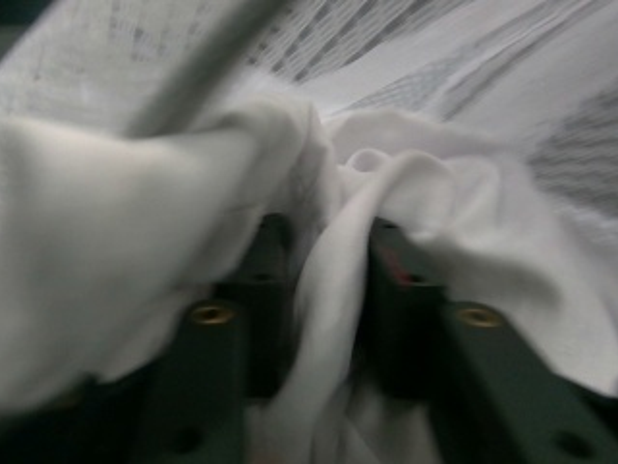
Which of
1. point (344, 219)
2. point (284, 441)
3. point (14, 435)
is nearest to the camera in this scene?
point (14, 435)

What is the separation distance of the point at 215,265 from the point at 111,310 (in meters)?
0.021

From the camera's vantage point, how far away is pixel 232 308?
0.069m

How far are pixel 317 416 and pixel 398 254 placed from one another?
34 millimetres

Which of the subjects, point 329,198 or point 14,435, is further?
point 329,198

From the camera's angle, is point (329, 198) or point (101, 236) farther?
point (329, 198)

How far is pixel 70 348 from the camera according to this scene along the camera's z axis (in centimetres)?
6.3

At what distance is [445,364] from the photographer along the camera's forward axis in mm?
68

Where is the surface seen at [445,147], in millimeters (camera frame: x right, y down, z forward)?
(47, -29, 149)

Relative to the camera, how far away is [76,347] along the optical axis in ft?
0.209

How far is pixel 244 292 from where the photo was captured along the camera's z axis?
0.240 feet

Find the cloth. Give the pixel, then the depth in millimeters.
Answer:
(109, 223), 63 millimeters

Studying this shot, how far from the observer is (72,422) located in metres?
0.053

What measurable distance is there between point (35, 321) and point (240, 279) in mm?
33

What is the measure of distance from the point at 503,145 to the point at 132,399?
0.441 feet

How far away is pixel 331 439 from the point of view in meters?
0.078

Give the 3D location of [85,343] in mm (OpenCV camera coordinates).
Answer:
(-36, 18, 64)

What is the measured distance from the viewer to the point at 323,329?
79 millimetres
